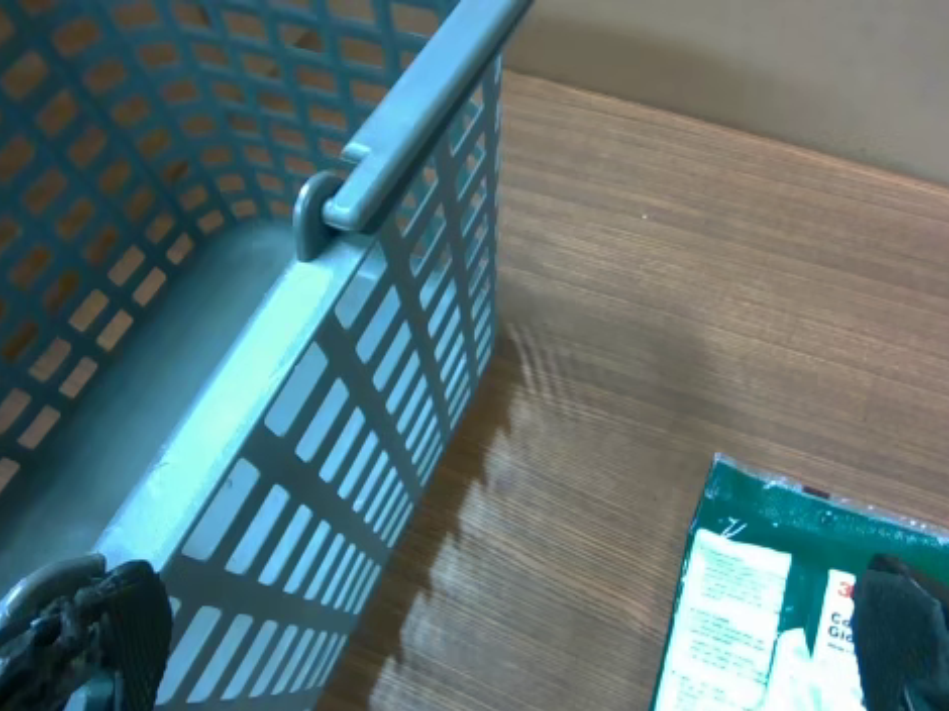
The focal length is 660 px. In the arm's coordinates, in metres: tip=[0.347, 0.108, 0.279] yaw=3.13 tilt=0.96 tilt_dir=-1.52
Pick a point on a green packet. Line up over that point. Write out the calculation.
Green packet: pixel (782, 542)
Spot straight below the gripper: (559, 689)
Gap right in the image ≈ 0.127 m
Gap up in the image ≈ 0.073 m
Image right, in the arm's axes = (cos(yaw), sin(yaw)) = (cos(3.13), sin(3.13)) = (-1.000, 0.012)
Image up, in the arm's axes = (-sin(yaw), cos(yaw)) = (-0.012, -1.000)
Move = gap right * image right + gap up * image up = 0.127 * (-1.000, 0.012) + 0.073 * (-0.012, -1.000) = (-0.128, -0.071) m
Goal = tip + move = (0.347, 0.108) + (-0.128, -0.071) = (0.219, 0.037) m
Distance to move = sqrt((-0.128)^2 + (-0.071)^2) = 0.146 m
Lined up already (within 0.02 m)? 0.146 >= 0.02, so no
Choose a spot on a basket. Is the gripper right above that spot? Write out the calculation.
Basket: pixel (180, 192)
Spot straight below the gripper: (559, 689)
Gap right in the image ≈ -0.234 m
Gap up in the image ≈ 0.284 m
Image right, in the arm's axes = (cos(yaw), sin(yaw)) = (cos(3.13), sin(3.13)) = (-1.000, 0.012)
Image up, in the arm's axes = (-sin(yaw), cos(yaw)) = (-0.012, -1.000)
Move = gap right * image right + gap up * image up = -0.234 * (-1.000, 0.012) + 0.284 * (-0.012, -1.000) = (0.231, -0.287) m
Goal = tip + move = (0.347, 0.108) + (0.231, -0.287) = (0.578, -0.179) m
Distance to move = sqrt(0.231^2 + (-0.287)^2) = 0.368 m
Lined up (within 0.02 m)? 0.368 >= 0.02, so no
